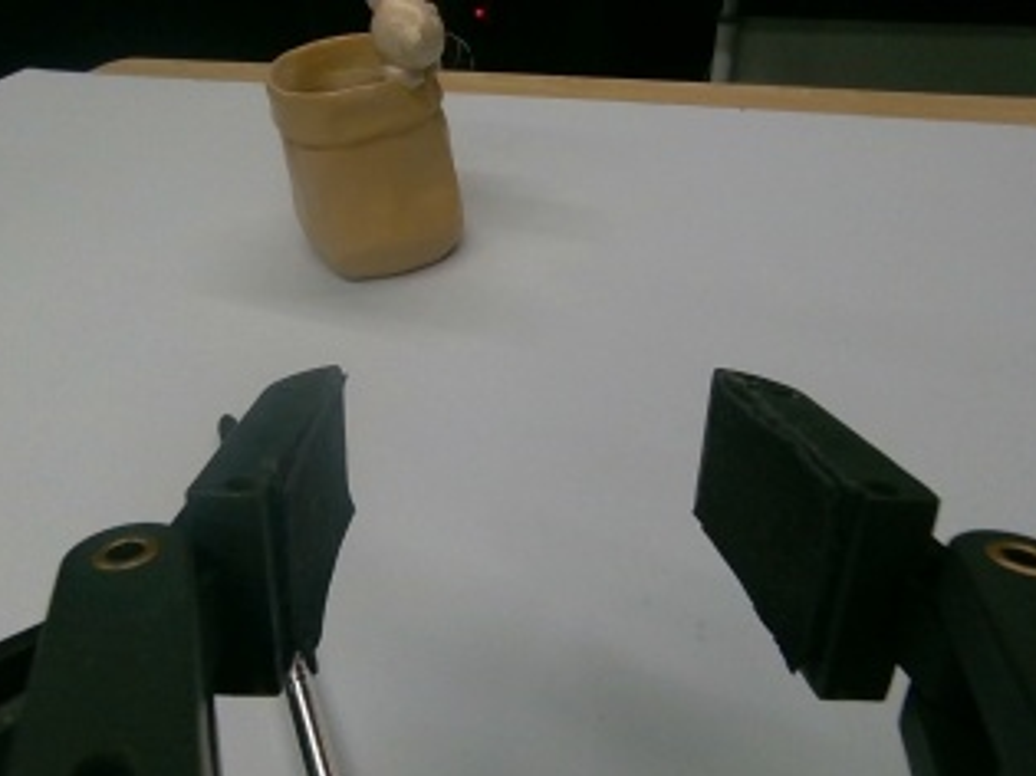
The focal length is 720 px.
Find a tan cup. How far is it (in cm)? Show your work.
Position in the image: (363, 129)
Edge pixels: (290, 173), (447, 136)
Apparent size = sqrt((447 - 290)^2 + (173 - 136)^2) = 161 px
Physical size: about 6.4 cm
Distance = focal length * physical size / apparent size = 720 * 6.4 / 161 = 28.6 cm
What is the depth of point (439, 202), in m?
0.29
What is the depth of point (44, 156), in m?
0.46
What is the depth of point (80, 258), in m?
0.35
